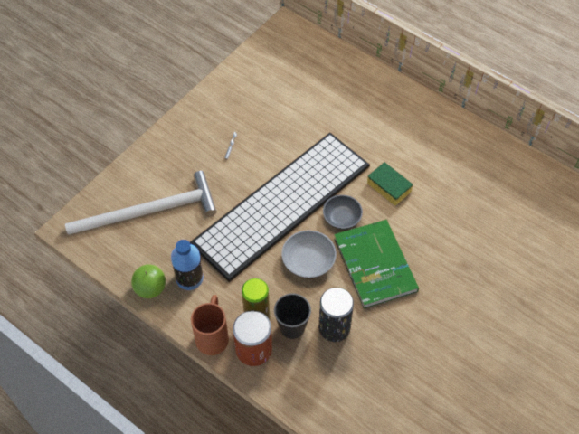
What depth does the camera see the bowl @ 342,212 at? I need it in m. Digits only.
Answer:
1.97
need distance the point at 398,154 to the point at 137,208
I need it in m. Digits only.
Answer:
0.61
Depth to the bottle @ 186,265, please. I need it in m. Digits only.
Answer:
1.79
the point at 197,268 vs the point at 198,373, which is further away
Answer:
point at 198,373
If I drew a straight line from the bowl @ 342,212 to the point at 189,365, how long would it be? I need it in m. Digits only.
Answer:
0.88
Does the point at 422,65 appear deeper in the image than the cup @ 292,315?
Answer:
yes
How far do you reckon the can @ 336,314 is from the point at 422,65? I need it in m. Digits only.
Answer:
0.73
